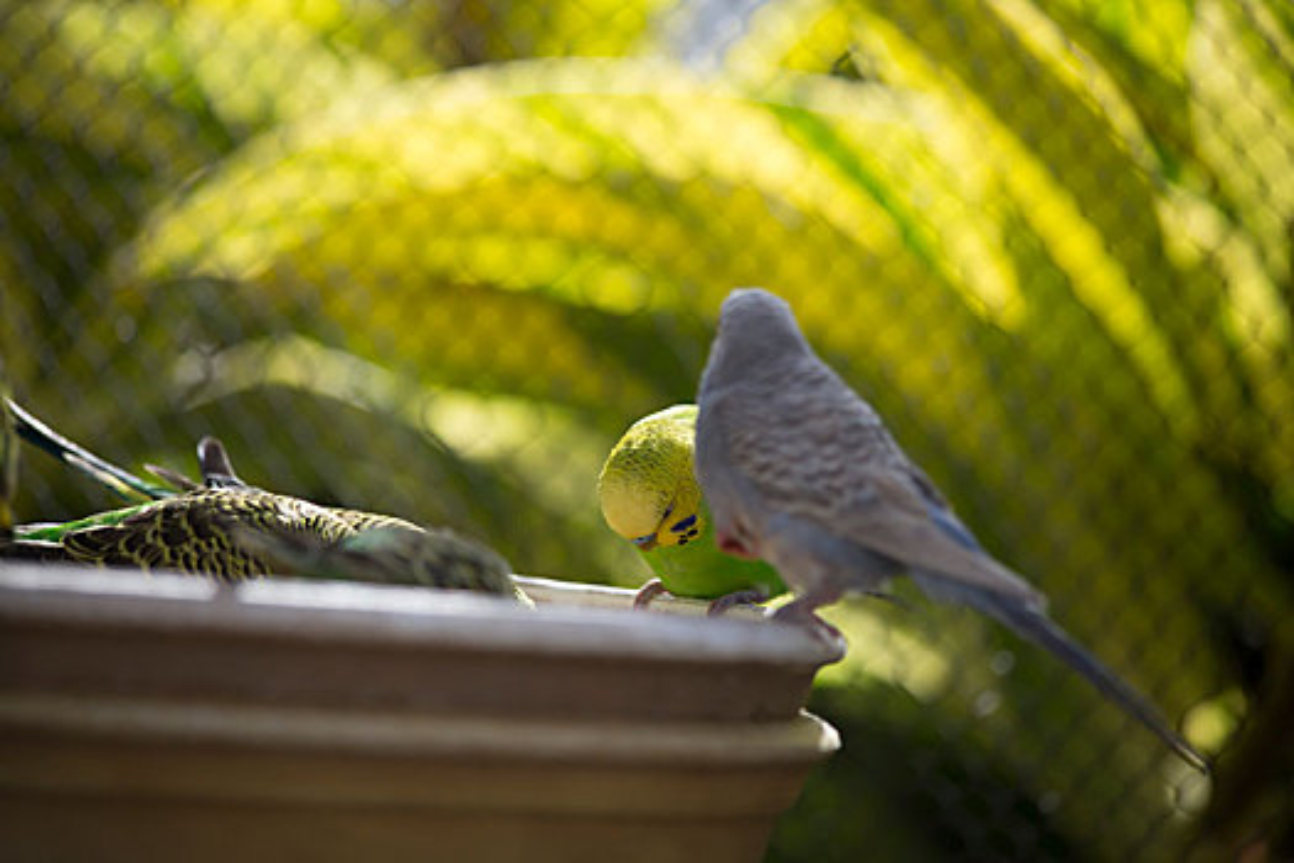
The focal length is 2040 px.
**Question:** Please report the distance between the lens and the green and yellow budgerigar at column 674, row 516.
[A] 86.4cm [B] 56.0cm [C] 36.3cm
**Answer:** [B]

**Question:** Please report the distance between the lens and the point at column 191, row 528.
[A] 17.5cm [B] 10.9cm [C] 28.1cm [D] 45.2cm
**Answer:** [D]

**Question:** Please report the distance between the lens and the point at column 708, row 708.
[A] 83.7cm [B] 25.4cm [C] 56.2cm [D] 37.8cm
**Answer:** [D]

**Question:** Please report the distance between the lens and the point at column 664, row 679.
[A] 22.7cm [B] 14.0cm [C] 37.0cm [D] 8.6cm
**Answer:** [C]

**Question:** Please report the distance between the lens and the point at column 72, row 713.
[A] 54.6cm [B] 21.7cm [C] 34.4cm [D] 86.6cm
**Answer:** [C]

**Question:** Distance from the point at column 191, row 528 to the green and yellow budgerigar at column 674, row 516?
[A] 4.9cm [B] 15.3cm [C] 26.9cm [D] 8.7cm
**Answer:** [B]

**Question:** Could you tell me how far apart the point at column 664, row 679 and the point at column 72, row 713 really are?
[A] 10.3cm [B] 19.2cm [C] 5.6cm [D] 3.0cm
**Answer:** [A]

